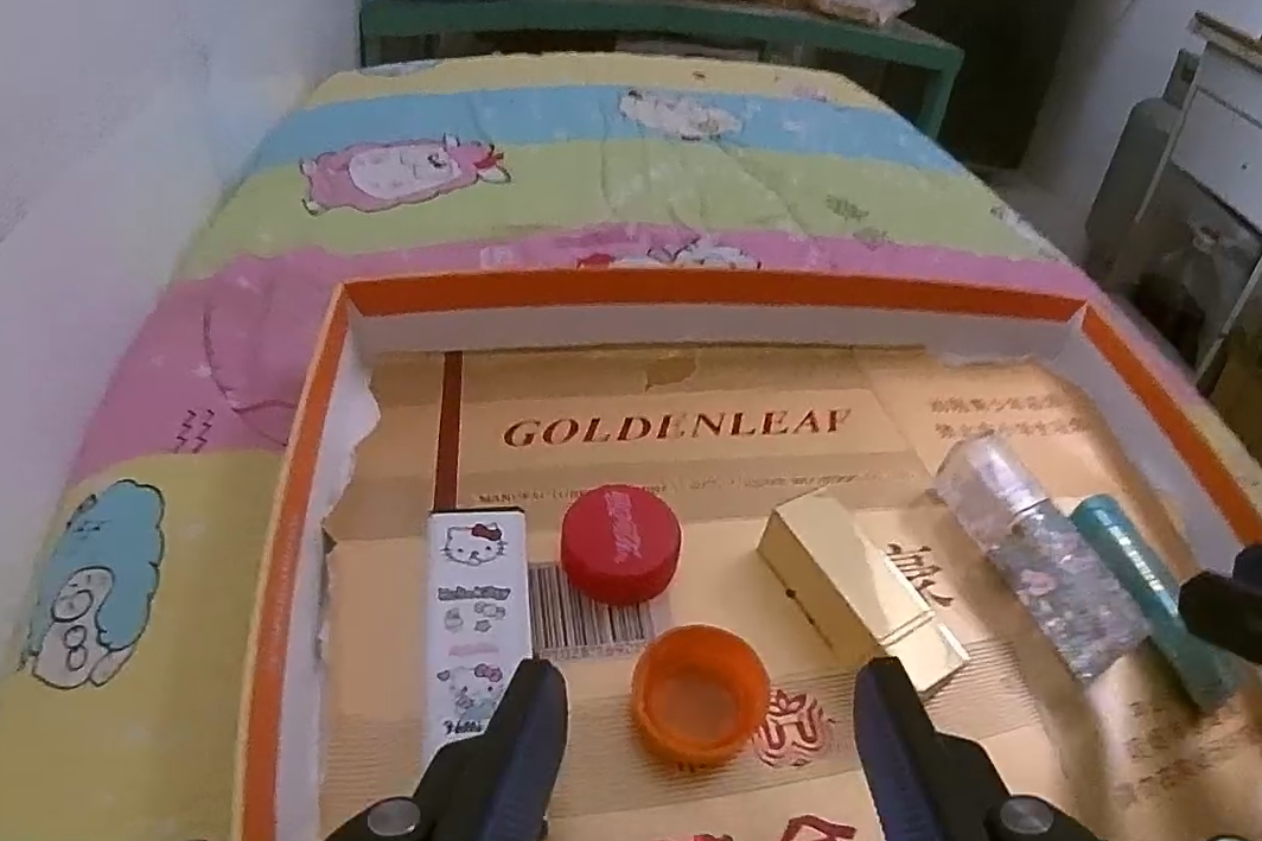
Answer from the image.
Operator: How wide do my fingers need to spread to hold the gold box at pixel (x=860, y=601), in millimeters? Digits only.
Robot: 25
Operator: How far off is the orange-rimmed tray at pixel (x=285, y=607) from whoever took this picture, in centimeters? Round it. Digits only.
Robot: 14
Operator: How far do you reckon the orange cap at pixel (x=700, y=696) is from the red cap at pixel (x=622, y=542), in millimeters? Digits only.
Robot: 41
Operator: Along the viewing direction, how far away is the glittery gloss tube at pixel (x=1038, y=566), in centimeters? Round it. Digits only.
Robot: 19
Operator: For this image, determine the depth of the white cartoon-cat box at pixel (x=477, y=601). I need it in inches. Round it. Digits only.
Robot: 6
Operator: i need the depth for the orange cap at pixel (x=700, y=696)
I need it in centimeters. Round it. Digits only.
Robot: 16
